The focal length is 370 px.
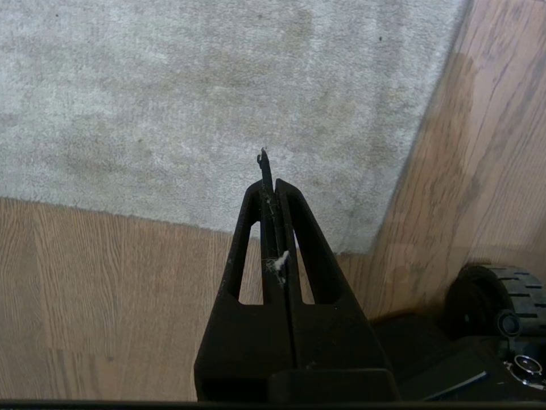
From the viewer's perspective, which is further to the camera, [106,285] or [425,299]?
[425,299]

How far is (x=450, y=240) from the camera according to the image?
0.55m

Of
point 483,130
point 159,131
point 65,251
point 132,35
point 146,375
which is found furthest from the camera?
point 146,375

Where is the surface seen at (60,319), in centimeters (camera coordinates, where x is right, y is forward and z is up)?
(-35.6, 58.4, -19.1)

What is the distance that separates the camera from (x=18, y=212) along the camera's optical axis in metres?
0.50

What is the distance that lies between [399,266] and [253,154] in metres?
0.28

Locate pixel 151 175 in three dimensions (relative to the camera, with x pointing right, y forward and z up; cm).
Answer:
(-16.2, 47.6, 3.9)

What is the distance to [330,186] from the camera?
489mm

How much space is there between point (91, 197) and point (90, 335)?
266mm

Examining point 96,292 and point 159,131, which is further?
point 96,292

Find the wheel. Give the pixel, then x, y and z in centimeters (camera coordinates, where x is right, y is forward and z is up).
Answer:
[508,296], at (28.3, 46.8, -11.1)

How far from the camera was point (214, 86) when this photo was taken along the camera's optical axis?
43.7cm

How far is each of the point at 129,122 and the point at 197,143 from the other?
88mm

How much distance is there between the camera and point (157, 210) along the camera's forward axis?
496 mm

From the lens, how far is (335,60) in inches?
17.10

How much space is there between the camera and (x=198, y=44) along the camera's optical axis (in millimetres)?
418

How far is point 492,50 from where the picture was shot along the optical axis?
1.474ft

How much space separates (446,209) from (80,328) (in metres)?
0.60
